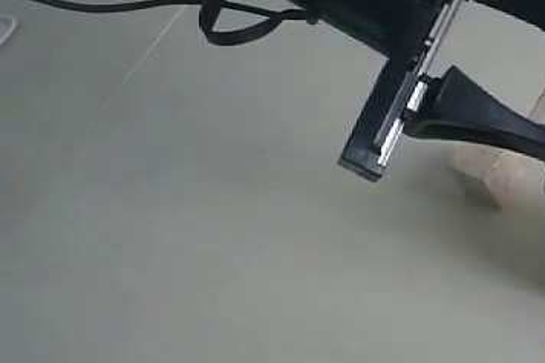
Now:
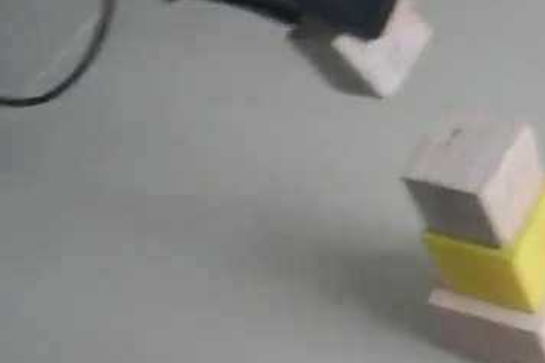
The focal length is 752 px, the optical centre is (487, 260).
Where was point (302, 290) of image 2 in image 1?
[426, 242]
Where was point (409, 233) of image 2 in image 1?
[532, 184]
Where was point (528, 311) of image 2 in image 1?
out of view
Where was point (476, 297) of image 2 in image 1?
out of view
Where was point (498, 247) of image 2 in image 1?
out of view
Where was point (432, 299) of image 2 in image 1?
out of view
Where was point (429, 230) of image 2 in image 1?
out of view
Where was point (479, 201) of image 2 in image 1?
out of view
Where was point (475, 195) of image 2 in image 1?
out of view
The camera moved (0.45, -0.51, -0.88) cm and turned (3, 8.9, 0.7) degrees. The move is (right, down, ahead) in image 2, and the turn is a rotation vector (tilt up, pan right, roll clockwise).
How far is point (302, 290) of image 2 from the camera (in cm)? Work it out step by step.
Same point in image 1: (426, 242)
Lens distortion: small
Without the rotation = (426, 242) rotated by (-3, -8.9, -0.7) degrees = (306, 283)
Disparity in y = 283 - 290 = -7 px, too small to triangulate
Depth by eye ≈ 60.6 cm
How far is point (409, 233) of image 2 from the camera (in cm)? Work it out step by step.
Same point in image 1: (532, 184)
Lens distortion: small
Without the rotation = (532, 184) rotated by (-3, -8.9, -0.7) degrees = (414, 224)
Disparity in y = 224 - 233 = -9 px, too small to triangulate
Depth by eye ≈ 60.8 cm
